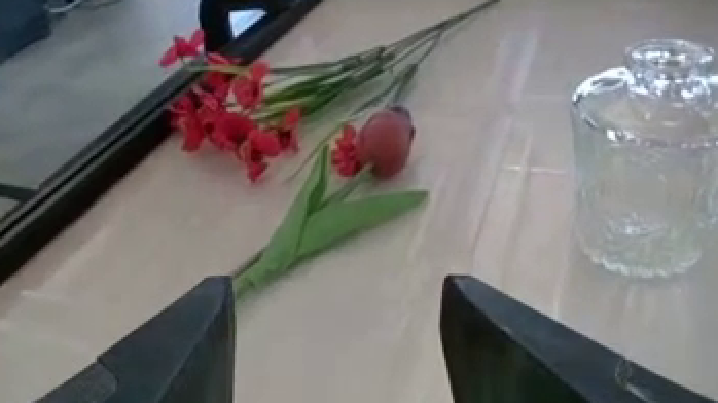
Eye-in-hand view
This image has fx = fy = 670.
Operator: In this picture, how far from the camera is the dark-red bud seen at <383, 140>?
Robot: 0.407 meters
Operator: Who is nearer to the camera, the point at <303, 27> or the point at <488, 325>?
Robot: the point at <488, 325>
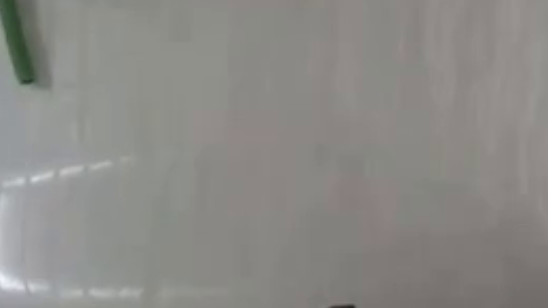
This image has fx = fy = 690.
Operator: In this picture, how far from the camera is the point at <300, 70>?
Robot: 0.161 meters
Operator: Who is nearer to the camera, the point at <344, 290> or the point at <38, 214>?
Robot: the point at <344, 290>
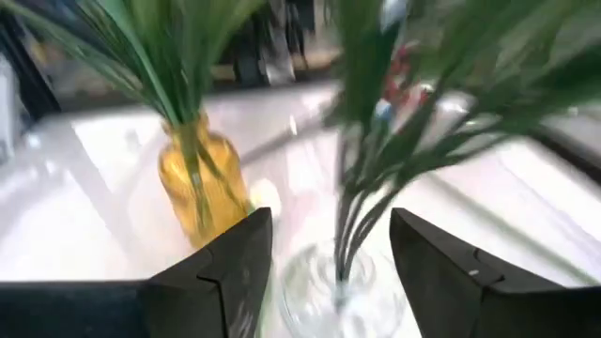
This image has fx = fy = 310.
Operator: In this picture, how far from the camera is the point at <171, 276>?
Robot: 0.059 meters
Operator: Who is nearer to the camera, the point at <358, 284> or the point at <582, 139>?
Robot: the point at <358, 284>
